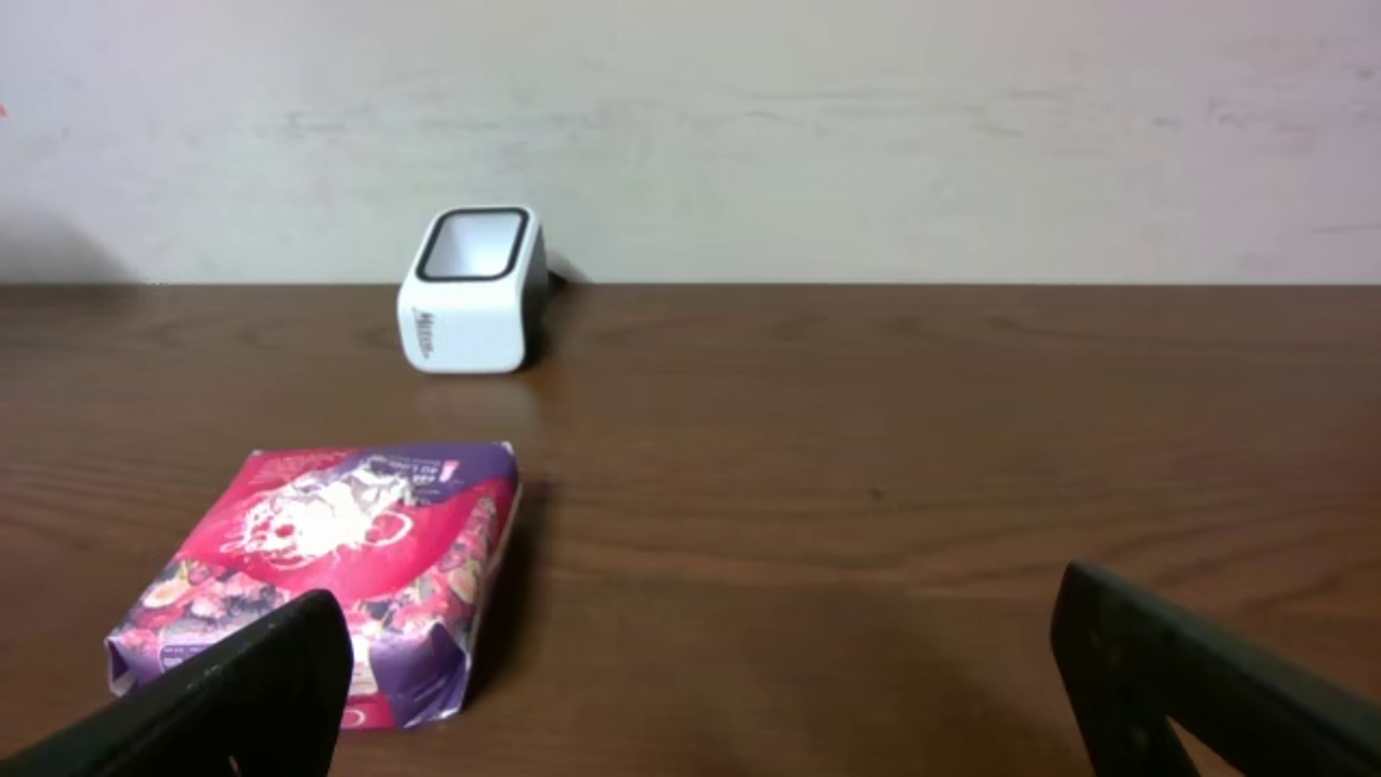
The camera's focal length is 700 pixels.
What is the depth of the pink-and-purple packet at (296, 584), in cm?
25.8
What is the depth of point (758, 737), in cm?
25.7
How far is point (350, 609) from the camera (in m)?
0.248
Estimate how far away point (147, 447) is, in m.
0.436
